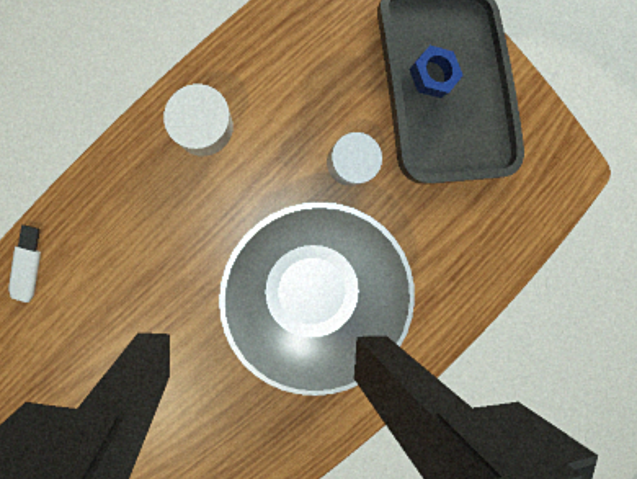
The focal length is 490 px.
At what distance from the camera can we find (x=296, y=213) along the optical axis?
0.987ft

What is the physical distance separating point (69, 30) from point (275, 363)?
0.291 m

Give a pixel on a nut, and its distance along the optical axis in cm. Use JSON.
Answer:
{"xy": [446, 67], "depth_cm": 33.7}

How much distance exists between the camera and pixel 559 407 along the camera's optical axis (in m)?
0.373

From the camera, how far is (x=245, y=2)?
329 mm

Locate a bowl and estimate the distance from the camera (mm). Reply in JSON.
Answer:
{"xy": [314, 296], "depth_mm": 339}

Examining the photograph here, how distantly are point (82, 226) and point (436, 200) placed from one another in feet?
0.850

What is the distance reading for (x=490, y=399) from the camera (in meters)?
0.364

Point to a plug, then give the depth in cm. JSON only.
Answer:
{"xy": [25, 265], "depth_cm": 30.9}

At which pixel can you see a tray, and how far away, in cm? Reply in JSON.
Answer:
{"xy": [476, 107], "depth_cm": 34.9}

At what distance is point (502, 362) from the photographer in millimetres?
363

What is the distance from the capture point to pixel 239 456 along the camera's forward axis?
343 millimetres

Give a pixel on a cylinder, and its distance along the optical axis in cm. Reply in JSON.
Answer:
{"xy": [198, 120], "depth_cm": 29.1}

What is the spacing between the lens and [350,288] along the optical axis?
1.120 ft

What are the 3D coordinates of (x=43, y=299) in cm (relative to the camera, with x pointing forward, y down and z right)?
(32.1, 4.9, -20.3)

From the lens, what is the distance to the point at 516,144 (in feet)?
1.124

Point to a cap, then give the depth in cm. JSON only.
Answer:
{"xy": [353, 159], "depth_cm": 31.3}

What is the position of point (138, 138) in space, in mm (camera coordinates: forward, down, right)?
(324, -72, -128)
